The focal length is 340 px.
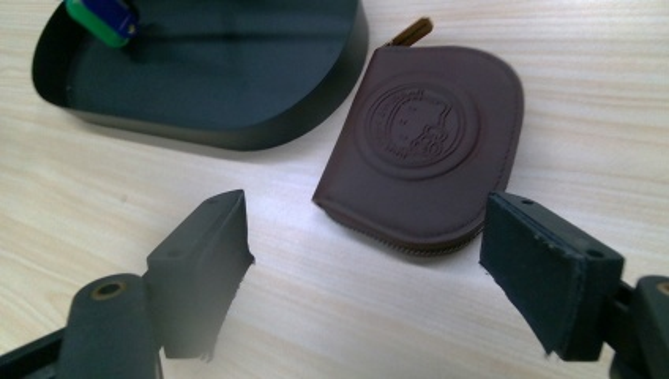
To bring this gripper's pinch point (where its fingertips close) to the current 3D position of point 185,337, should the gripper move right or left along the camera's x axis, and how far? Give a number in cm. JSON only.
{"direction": "left", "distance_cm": 3.9}

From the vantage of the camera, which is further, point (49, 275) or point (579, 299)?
point (49, 275)

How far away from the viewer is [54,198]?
0.269 m

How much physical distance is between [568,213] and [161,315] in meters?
0.171

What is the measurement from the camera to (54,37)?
30.7 centimetres

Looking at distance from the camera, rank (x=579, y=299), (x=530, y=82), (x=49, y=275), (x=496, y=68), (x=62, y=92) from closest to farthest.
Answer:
(x=579, y=299), (x=496, y=68), (x=530, y=82), (x=49, y=275), (x=62, y=92)

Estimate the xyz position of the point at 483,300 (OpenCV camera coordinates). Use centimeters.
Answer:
(6.9, 5.2, 15.8)

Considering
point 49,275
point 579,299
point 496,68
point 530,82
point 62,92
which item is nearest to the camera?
point 579,299

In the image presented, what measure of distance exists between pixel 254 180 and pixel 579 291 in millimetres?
182

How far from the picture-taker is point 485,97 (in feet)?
0.531

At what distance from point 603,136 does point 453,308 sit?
4.37 inches

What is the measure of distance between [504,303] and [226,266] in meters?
0.131

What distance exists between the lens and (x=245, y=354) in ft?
0.597

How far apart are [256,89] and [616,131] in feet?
0.687

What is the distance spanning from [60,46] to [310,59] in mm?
250

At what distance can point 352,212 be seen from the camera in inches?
6.45

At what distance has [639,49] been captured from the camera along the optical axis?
17.3 cm

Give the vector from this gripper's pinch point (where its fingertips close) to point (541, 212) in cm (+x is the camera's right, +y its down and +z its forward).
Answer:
(4.1, -0.1, -3.0)

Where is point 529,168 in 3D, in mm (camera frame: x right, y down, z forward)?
(98, -10, 171)

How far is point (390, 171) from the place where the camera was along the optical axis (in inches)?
6.46

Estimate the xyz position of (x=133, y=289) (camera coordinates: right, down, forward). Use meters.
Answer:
(-0.037, 0.018, 0.062)

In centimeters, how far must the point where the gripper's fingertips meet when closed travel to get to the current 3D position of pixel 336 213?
5.8

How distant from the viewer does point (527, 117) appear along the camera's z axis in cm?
17.9

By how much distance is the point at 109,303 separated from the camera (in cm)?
5.8

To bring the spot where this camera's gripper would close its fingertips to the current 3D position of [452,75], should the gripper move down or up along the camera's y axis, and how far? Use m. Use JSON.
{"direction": "up", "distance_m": 0.064}

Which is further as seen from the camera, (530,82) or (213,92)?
(213,92)

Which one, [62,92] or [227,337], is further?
[62,92]
